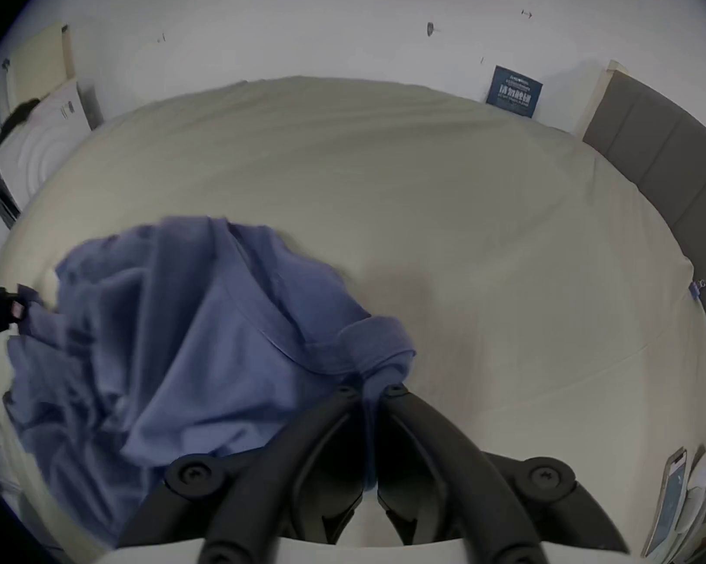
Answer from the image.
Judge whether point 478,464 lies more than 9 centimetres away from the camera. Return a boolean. false
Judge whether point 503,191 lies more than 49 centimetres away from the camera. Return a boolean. false
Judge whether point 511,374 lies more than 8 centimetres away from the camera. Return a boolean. true
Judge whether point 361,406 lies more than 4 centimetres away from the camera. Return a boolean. true
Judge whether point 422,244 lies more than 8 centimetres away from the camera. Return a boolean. true
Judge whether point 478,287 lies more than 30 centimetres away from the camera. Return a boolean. false
